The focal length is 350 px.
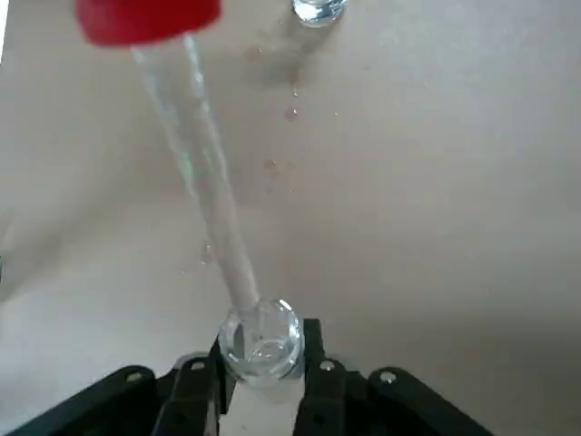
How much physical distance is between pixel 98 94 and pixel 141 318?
258 millimetres

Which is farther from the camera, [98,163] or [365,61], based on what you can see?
[98,163]

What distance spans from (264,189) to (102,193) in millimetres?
182

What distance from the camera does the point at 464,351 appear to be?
11.82 inches

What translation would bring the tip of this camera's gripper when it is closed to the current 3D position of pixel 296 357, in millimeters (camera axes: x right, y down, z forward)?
(10, -2, -30)

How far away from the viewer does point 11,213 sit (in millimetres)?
398

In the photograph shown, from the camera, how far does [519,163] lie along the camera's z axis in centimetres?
31.4

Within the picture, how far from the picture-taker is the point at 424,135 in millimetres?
332

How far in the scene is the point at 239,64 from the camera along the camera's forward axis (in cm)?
37.5

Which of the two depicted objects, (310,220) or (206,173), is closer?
(310,220)

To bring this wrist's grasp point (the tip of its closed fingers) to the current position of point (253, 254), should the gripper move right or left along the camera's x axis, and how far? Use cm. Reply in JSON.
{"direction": "left", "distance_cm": 2.9}

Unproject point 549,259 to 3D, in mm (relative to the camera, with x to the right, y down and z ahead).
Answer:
(221, 31, 299)

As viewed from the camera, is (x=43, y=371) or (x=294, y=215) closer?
(x=294, y=215)

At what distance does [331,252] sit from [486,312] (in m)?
0.142

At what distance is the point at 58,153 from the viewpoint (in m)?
0.399

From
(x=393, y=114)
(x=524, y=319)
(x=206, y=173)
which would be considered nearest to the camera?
(x=524, y=319)

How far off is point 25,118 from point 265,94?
292 mm

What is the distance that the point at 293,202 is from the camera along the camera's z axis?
344 mm

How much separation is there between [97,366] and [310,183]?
0.285 meters

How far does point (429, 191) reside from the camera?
0.324 metres

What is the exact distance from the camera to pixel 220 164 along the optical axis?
0.362 m

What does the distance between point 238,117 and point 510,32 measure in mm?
276

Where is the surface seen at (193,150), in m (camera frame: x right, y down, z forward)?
(-0.103, -0.076, 0.369)

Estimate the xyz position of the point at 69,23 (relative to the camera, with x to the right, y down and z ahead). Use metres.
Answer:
(-0.270, -0.242, 0.423)

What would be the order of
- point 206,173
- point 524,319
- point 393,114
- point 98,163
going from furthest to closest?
point 98,163 → point 206,173 → point 393,114 → point 524,319

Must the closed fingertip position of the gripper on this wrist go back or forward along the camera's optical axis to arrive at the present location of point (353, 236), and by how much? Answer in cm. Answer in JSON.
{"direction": "forward", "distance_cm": 17.4}

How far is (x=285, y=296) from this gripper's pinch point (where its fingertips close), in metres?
0.178
